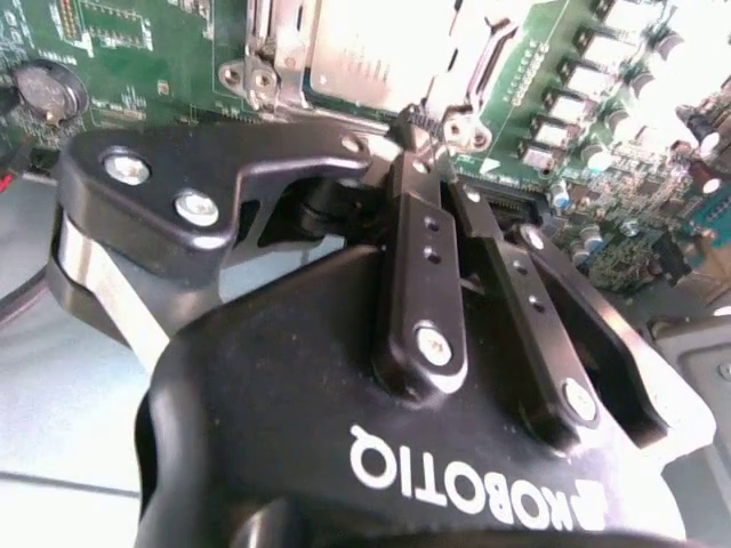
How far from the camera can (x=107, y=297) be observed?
3.37 inches

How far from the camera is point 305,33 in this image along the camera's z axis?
0.136m

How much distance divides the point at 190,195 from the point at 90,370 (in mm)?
120

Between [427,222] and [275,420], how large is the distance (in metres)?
0.060

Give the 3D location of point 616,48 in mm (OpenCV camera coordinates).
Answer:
(79, -68, 139)

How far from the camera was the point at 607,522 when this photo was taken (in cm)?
7.0

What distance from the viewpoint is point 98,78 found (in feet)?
0.493

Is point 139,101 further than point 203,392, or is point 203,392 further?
point 139,101

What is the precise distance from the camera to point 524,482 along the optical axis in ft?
0.228

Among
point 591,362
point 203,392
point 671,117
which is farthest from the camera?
point 671,117

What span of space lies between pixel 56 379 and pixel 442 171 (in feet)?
0.504

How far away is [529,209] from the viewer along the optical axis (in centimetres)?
17.3

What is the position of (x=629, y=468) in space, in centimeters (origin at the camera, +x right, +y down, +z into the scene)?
(4.8, 3.7, 8.1)

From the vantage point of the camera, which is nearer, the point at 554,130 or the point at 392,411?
the point at 392,411

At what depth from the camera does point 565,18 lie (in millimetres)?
136

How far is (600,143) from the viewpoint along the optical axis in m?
0.159

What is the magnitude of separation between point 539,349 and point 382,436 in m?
0.037

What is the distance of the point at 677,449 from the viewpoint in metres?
0.095

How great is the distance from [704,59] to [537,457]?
0.142 metres

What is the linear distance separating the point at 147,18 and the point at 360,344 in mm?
127

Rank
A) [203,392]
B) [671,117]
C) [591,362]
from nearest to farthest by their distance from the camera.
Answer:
[203,392] < [591,362] < [671,117]

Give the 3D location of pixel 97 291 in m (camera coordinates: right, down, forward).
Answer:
(-0.053, 0.005, 0.089)

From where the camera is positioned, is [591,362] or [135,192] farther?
[591,362]
